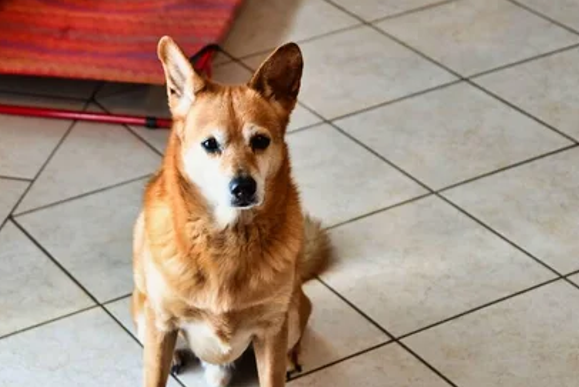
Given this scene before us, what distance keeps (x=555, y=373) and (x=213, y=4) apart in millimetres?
1421

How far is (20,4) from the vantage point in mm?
2978

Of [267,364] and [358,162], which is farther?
[358,162]

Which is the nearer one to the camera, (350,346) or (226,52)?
(350,346)

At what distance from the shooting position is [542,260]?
2.40 metres

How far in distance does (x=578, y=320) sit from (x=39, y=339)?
1.03 meters

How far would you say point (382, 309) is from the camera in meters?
2.25

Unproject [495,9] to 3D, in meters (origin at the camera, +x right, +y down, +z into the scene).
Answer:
(0.60, -0.54, 3.37)

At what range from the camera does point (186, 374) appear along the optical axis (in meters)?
2.08

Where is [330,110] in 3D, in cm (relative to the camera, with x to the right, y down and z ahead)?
(10, -21, 288)

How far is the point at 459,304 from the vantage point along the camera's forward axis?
2.27 m

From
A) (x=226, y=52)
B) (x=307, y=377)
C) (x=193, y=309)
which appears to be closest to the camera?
(x=193, y=309)

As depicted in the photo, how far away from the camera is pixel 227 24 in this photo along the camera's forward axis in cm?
295

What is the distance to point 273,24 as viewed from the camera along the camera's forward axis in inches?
128

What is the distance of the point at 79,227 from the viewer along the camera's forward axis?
2431mm

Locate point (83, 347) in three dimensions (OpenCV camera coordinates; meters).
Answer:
(-0.38, 0.29, 2.12)

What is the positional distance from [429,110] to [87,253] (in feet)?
3.26

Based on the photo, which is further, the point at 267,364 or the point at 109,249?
the point at 109,249

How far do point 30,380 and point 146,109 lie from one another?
0.98m

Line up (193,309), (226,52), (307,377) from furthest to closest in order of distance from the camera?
(226,52) → (307,377) → (193,309)

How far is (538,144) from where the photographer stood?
2.78 metres

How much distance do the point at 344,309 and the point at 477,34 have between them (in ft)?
4.17

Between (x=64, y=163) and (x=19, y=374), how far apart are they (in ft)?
2.32
